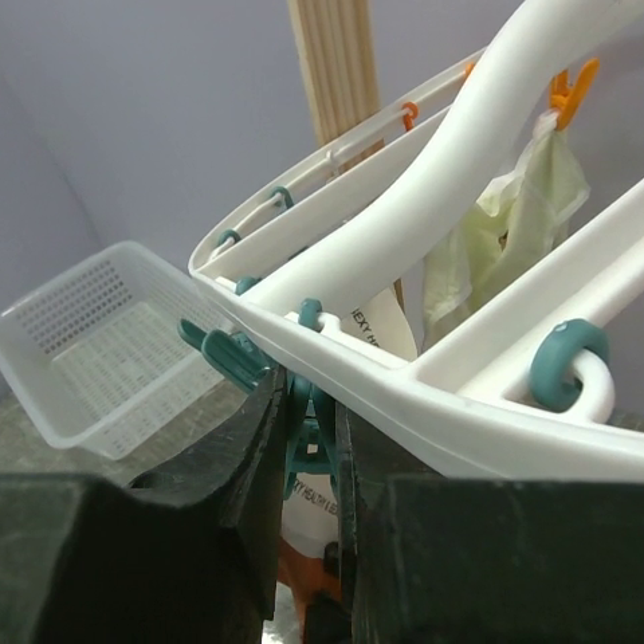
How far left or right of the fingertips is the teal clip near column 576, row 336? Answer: 5 cm right
